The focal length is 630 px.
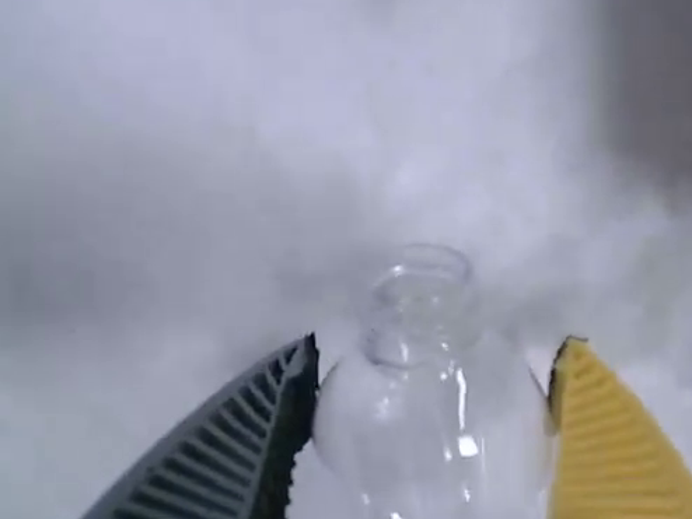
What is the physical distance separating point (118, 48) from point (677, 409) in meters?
0.132

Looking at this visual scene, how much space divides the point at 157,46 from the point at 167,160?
0.064ft

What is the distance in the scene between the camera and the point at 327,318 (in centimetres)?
12.6

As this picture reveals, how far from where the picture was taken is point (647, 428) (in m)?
0.099

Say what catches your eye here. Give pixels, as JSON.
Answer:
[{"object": "clear bottle", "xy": [429, 462]}]

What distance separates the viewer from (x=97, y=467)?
0.146 meters

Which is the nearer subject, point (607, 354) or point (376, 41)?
point (376, 41)

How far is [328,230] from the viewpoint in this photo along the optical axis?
4.74 inches

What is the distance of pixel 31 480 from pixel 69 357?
36 millimetres

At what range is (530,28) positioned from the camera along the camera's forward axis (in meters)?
0.104

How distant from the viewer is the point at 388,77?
0.355 ft

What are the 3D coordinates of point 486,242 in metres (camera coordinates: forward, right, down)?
(0.121, 0.027, -0.003)

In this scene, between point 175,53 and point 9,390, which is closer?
point 175,53

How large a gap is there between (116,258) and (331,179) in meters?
0.045

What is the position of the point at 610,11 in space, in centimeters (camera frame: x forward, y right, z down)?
(10.3, 4.3, -4.1)

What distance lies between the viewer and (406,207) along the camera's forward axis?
0.387 ft

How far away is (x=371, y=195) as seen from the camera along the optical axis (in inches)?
4.61
